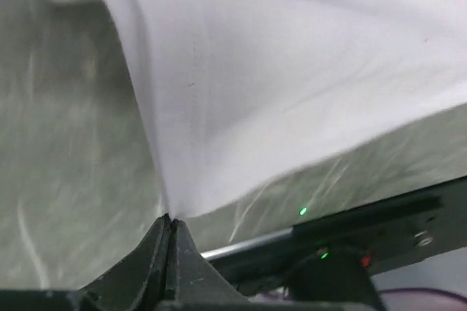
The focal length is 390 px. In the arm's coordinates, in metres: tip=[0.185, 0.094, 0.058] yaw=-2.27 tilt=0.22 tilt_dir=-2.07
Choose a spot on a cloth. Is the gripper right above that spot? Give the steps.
Cloth: at (275, 56)
Spot straight below the gripper: (157, 156)
Offset right in the image ≈ 0.055 m
Offset up in the image ≈ 0.037 m
Image right, in the arm's axes = (cos(yaw), sin(yaw)) = (cos(-2.27), sin(-2.27)) = (-0.644, -0.765)
Image up, in the arm's axes = (-sin(yaw), cos(yaw)) = (0.765, -0.644)
Move = offset right × image right + offset up × image up = 0.055 × (-0.644, -0.765) + 0.037 × (0.765, -0.644) = (-0.007, -0.066) m
Goal = tip + move = (0.185, 0.094) + (-0.007, -0.066) = (0.178, 0.028) m
Length of the move = √((-0.007)² + (-0.066)²) = 0.066 m
Lined up (within 0.02 m)? 0.066 ≥ 0.02, so no
